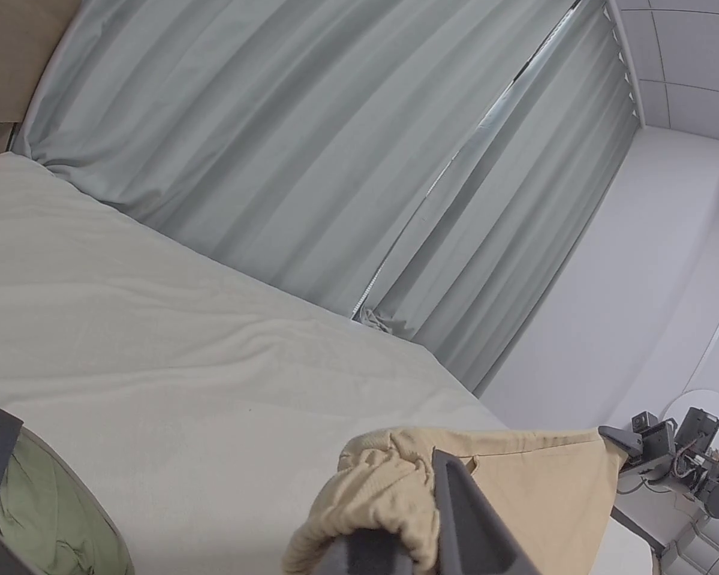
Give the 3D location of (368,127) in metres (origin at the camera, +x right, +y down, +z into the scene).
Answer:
(0.018, -0.595, 1.089)

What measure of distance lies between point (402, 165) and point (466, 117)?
0.391 m

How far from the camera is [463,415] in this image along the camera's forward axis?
3.370 ft

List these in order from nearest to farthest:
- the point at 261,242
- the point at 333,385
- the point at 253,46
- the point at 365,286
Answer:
1. the point at 333,385
2. the point at 253,46
3. the point at 261,242
4. the point at 365,286

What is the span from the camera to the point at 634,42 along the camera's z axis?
1257 mm

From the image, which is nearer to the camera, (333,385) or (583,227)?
(333,385)

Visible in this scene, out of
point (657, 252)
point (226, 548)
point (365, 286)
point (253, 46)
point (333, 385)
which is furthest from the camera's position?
point (657, 252)

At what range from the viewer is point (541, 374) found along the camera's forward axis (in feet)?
6.314

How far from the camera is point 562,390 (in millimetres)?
1814

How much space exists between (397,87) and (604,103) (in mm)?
1641

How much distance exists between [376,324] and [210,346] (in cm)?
99.7

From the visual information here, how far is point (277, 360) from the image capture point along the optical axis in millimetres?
703

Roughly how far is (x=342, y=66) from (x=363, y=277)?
0.844 meters

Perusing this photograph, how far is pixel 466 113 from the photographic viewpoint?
1.216m

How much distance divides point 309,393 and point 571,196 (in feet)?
6.620

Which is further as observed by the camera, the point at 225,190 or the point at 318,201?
the point at 318,201

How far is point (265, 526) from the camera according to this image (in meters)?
0.307

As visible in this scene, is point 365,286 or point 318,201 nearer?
point 318,201

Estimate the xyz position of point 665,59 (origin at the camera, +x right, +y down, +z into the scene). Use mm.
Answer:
(1989, -1620, 1160)

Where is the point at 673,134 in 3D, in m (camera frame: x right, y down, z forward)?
(2.523, -1.332, 1.588)

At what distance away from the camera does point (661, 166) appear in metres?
1.634

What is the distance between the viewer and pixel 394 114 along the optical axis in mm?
1103

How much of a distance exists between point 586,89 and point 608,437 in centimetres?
210.0
